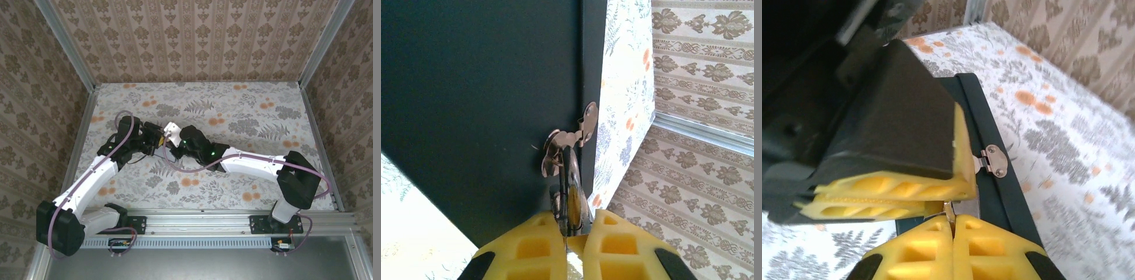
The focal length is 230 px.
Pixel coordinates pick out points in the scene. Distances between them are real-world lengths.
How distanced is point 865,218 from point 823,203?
0.091ft

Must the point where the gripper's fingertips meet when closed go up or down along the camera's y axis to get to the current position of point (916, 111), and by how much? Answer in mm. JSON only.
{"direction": "up", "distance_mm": 44}

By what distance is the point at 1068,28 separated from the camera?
497 mm

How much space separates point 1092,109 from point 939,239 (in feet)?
1.621

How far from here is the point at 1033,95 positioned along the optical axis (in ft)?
1.500

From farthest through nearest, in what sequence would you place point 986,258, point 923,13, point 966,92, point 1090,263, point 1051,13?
1. point 923,13
2. point 1051,13
3. point 1090,263
4. point 966,92
5. point 986,258

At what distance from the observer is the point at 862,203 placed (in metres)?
0.075

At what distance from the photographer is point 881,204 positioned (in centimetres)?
8.0

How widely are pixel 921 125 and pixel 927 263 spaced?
0.038 metres

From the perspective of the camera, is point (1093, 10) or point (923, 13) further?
point (923, 13)

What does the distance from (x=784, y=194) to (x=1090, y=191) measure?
381 millimetres

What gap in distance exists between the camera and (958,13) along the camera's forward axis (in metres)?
0.657

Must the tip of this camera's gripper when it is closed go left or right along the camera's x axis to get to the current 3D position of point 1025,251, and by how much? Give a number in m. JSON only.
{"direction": "right", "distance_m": 0.020}

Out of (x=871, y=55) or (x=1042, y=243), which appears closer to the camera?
(x=871, y=55)

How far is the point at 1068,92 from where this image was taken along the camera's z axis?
0.484m

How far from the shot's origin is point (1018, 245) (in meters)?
0.066

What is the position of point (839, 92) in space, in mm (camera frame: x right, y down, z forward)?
(-30, -13, 61)

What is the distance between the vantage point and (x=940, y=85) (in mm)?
90

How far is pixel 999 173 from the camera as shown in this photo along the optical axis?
0.489 feet

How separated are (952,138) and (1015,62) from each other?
0.502m

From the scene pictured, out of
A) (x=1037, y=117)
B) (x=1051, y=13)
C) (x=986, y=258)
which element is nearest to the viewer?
(x=986, y=258)

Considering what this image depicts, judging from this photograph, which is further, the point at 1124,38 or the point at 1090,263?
the point at 1124,38

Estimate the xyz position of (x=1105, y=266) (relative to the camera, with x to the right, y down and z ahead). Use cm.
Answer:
(18.9, 15.3, 27.3)

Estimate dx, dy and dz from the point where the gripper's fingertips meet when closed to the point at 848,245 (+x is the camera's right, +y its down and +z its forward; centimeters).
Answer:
(-11.3, 8.1, 15.5)

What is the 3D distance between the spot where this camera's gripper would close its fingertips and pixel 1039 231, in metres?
0.239

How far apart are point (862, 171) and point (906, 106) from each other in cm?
2.4

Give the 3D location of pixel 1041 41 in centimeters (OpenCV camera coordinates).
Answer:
(22.8, -24.3, 56.1)
